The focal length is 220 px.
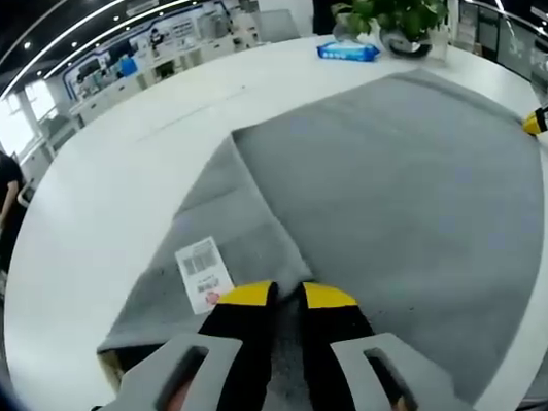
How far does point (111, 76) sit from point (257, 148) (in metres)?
5.263

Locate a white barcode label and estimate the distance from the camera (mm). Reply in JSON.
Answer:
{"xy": [202, 272], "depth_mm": 137}

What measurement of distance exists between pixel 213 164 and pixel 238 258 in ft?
0.400

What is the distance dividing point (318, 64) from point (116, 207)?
52.0 centimetres

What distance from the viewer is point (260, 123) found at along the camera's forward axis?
274mm

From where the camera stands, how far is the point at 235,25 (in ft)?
7.699

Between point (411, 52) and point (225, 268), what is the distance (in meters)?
0.729

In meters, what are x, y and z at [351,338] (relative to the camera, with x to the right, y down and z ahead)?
(0.027, 0.048, 0.065)

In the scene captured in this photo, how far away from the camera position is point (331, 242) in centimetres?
14.6

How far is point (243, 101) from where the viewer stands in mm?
344

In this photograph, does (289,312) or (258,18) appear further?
(258,18)

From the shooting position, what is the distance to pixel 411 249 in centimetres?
12.7

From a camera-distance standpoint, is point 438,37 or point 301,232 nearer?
point 301,232

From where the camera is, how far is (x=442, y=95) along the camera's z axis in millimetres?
276

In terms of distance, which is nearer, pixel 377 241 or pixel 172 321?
pixel 172 321

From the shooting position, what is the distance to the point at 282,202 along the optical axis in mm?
178

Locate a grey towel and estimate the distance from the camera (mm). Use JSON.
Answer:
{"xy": [408, 190], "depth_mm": 160}

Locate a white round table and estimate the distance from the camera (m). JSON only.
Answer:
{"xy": [120, 200], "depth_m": 0.227}

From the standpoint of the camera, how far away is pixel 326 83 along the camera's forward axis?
345 millimetres

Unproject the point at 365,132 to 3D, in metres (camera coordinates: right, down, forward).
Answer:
(0.103, -0.082, 0.223)
